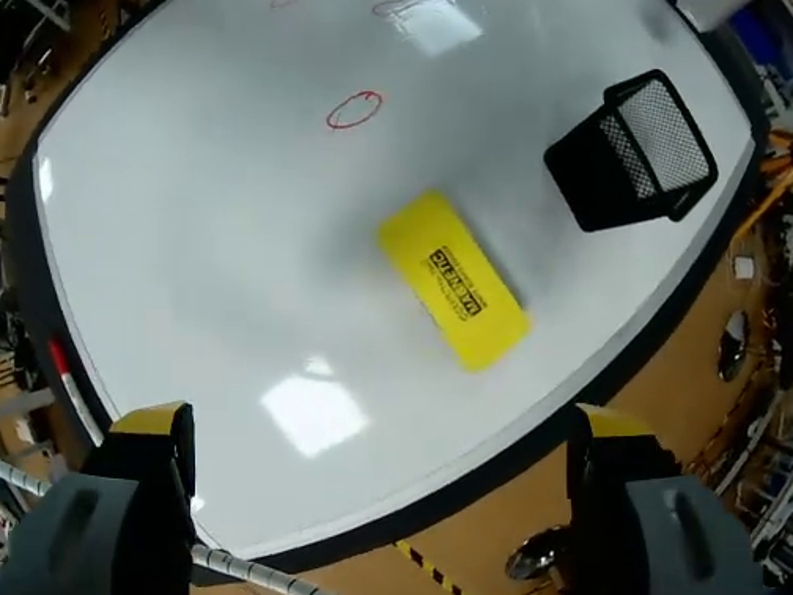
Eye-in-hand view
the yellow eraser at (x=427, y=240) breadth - 4.8 centimetres.
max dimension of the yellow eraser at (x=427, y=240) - 11.0 centimetres.
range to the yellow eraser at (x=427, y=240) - 20.0 centimetres.
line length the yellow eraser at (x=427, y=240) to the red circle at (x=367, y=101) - 11.9 centimetres.
